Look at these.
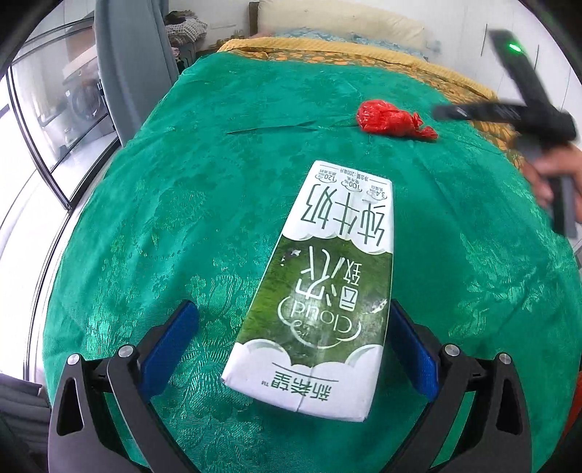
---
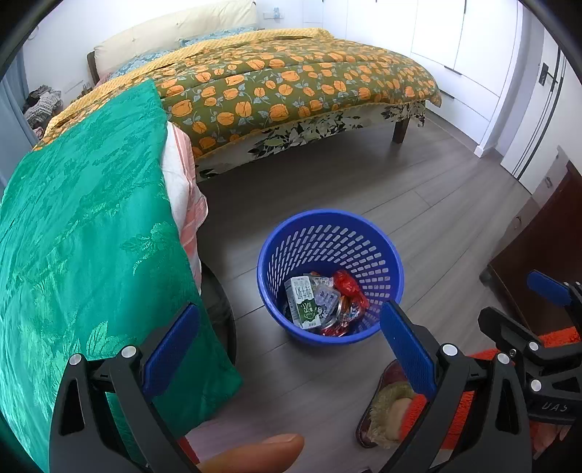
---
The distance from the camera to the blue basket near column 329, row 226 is 45.8 centimeters.
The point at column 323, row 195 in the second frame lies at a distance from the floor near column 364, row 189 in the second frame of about 17.2 centimeters.
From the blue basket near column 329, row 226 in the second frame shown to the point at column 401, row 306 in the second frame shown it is 34.7 centimeters.
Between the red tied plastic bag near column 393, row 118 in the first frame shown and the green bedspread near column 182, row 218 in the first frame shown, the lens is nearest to the green bedspread.
